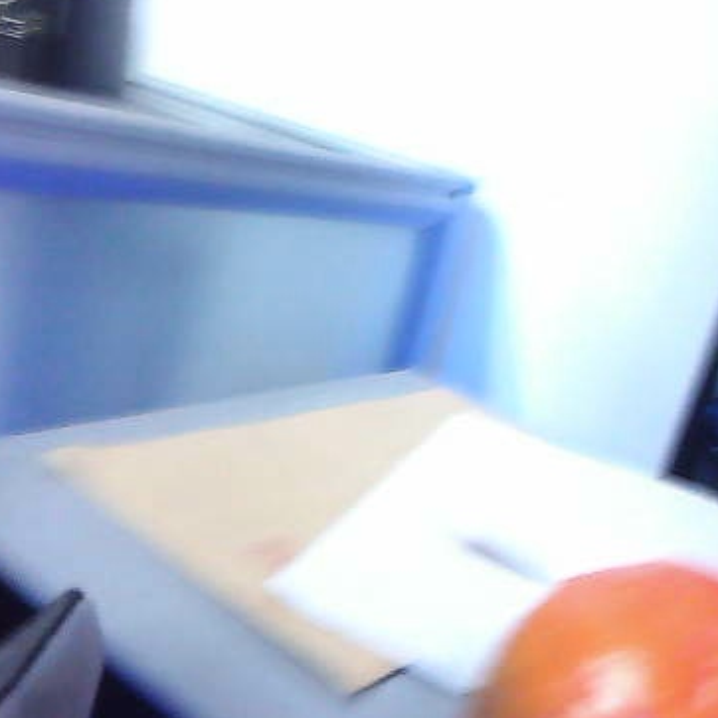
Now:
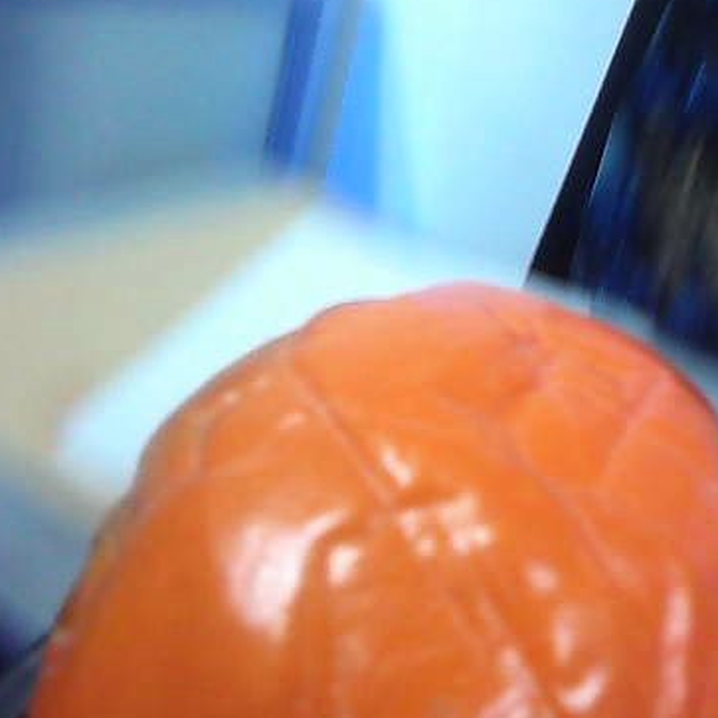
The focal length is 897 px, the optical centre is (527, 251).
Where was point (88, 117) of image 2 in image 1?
[235, 318]
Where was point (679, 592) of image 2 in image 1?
out of view
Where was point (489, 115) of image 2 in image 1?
[601, 331]
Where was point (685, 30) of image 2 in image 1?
out of view
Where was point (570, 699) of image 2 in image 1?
out of view
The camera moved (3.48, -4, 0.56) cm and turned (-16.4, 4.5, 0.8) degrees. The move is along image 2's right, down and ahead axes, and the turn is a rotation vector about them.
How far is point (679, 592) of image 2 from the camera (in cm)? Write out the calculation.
In image 1: out of view, so can't triangulate
Depth ≈ 7.5 cm
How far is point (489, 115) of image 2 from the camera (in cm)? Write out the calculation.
In image 1: (601, 331)
Lens distortion: small
Corrected for the turn = (601, 331) rotated by (16.4, -4.5, -0.8) degrees = (530, 71)
Shift in y = 71 - 115 = -44 px
Pixels from centre = 71 - 251 = -180 px
Depth = (focal length * move down - pixels from centre * move ahead) / shift = (897 * (-4) - (-180) * 0.56) / (-44) = (-3588 - (-100.8)) / (-44) = -3487.2 / (-44) = 79.3 cm
